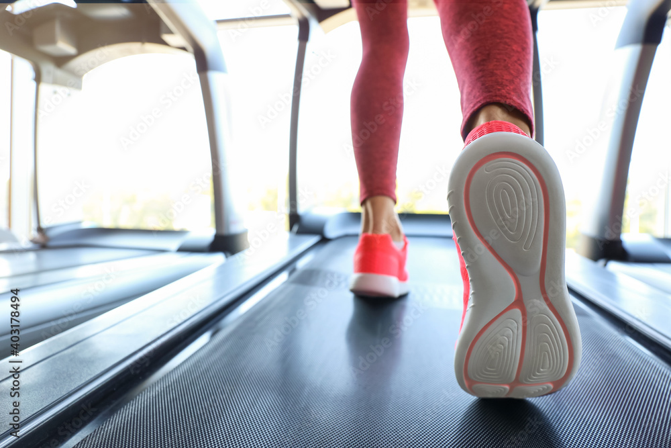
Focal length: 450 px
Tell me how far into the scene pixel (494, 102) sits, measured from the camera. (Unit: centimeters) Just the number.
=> 45
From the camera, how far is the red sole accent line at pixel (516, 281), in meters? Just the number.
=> 0.41
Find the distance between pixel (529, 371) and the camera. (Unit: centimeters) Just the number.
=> 40
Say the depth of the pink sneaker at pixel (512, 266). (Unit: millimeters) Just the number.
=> 406
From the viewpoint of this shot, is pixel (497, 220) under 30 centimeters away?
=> nope
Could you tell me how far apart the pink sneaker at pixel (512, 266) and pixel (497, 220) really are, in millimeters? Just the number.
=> 44
